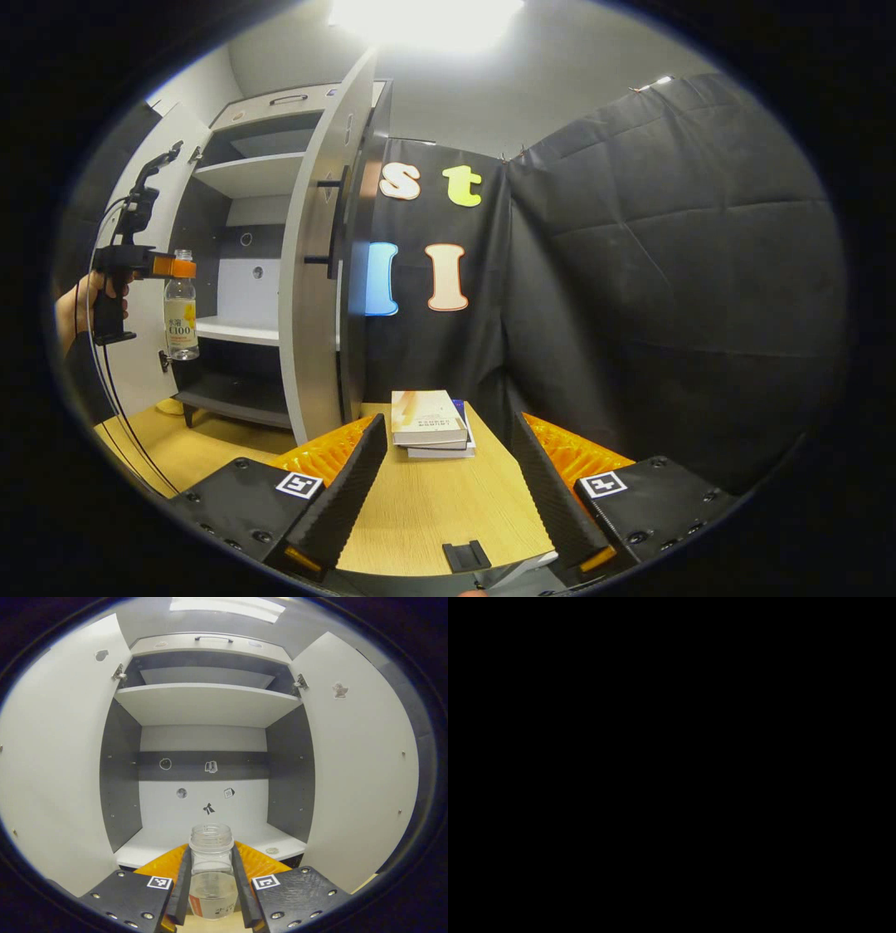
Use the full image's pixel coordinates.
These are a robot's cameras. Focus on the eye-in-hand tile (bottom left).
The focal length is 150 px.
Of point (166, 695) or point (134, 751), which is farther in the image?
point (134, 751)

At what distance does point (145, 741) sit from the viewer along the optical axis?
1.729ft

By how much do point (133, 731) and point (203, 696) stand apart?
0.955ft

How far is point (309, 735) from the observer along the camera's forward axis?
14.09 inches

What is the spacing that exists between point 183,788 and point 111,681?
1.554 ft

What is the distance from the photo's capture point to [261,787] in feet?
2.01

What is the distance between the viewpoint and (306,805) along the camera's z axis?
371 mm

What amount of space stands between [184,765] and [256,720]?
1.115 ft

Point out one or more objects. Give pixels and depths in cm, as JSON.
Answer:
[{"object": "bottle", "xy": [211, 872], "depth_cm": 8.4}]

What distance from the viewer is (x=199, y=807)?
551 millimetres

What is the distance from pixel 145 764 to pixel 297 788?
21.76 inches

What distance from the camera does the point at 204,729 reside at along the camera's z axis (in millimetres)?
582

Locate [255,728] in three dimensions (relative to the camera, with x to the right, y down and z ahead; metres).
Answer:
(0.140, -0.180, 0.630)

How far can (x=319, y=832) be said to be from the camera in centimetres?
28.5

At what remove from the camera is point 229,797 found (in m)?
0.58

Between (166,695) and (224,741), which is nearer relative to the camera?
(166,695)

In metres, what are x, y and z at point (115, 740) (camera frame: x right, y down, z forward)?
(-0.288, -0.079, 0.320)

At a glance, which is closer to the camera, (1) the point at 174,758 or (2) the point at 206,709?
(2) the point at 206,709
